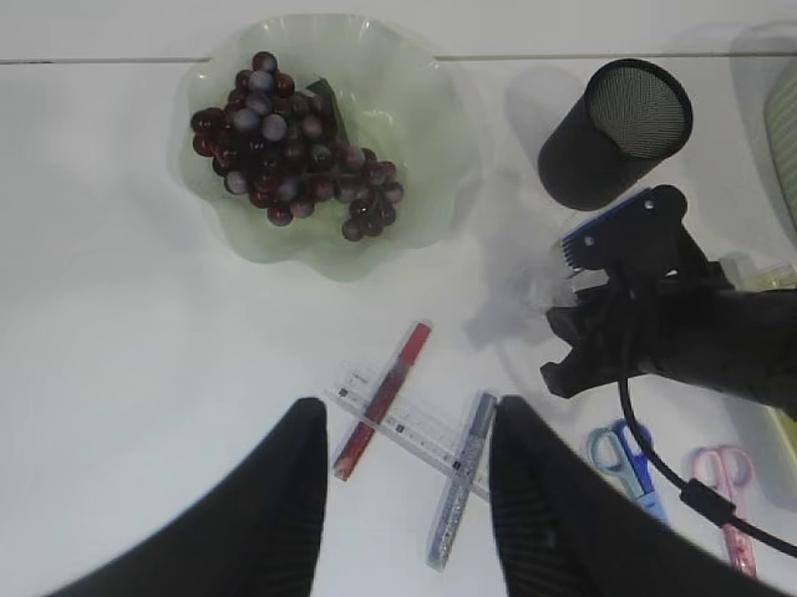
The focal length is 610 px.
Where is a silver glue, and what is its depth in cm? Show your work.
Pixel: (456, 490)
Opposite edges: (432, 568), (491, 393)
Apparent size = sqrt((491 - 432)^2 + (568 - 393)^2) = 185 px
True size ≈ 13.2 cm
Distance from the camera = focal length * true size / apparent size = 610 * 13.2 / 185 = 43.5 cm
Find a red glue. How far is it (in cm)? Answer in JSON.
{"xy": [385, 397], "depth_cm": 46.6}
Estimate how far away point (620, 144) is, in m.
0.495
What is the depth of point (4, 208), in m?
0.470
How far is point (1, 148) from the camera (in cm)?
48.1
